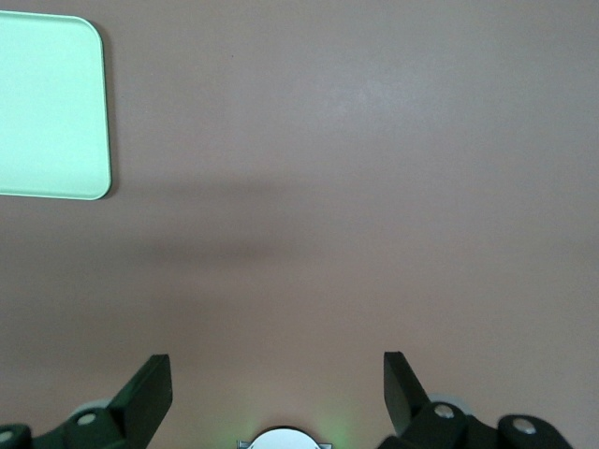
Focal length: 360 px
<question>how far is the surface at (180, 18) from the surface at (564, 274) in real life
Answer in millimetres. Answer in a sentence.</question>
<answer>The distance is about 741 millimeters.</answer>
<question>how far is the surface at (77, 164) from the surface at (66, 33) in real life
Answer in millimetres. Answer in a sentence.</question>
<answer>The distance is about 189 millimeters.</answer>
<question>how far is the surface at (67, 227) from the surface at (207, 136) in real life
Answer in millimetres. Answer in a sentence.</question>
<answer>The distance is about 283 millimeters.</answer>
<question>depth from camera for the surface at (67, 227)
Answer in millimetres. Answer in a sentence.</question>
<answer>It's about 597 millimeters away.</answer>
